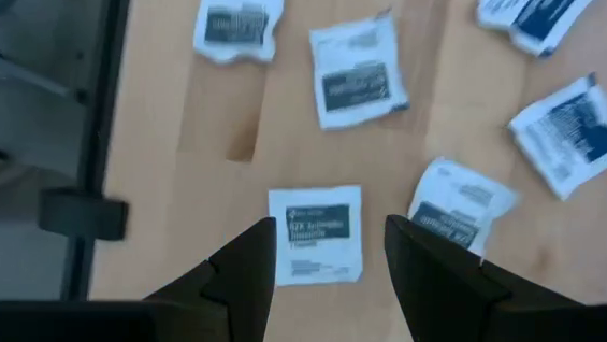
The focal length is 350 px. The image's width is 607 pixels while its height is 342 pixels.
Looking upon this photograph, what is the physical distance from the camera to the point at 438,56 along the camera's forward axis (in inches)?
7.40

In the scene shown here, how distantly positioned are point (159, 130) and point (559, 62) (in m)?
0.22

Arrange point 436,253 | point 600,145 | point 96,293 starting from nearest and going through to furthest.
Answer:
1. point 436,253
2. point 600,145
3. point 96,293

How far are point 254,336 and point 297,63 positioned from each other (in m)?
0.15

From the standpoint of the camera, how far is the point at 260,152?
19.9cm

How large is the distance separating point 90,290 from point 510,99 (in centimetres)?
27.0

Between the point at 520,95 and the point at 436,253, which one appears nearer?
the point at 436,253

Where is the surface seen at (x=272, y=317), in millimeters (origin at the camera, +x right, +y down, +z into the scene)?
(-18, 85, 201)

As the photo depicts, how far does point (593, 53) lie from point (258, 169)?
186 mm

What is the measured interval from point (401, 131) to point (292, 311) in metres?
0.12

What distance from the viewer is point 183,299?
0.06 metres

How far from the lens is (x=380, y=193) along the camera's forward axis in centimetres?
19.3

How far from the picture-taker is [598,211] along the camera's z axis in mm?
182

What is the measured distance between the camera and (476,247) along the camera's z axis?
0.611 feet

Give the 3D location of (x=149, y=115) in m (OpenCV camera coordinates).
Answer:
(-0.093, -0.033, 0.206)

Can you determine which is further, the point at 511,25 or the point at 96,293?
the point at 96,293

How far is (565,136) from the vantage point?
181 millimetres

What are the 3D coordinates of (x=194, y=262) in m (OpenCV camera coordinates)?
(-0.065, 0.055, 0.206)

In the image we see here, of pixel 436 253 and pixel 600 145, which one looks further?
pixel 600 145

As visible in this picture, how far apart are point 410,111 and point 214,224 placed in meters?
0.13

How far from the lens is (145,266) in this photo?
20.9 cm

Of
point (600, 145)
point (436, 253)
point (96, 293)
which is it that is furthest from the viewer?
point (96, 293)

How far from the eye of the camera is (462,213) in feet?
0.61
